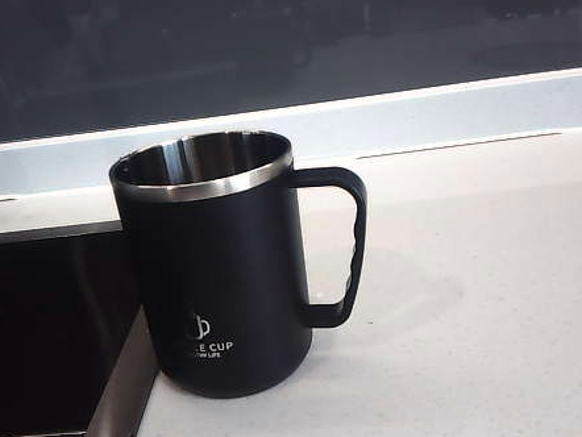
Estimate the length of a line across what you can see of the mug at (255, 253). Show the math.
Physical span: about 12.4 cm
Edges: (224, 133), (287, 376)
Apparent span = sqrt((287 - 224)^2 + (376 - 133)^2) = 251 px
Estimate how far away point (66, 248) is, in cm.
49.1
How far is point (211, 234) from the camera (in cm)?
24.1
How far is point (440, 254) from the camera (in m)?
0.387
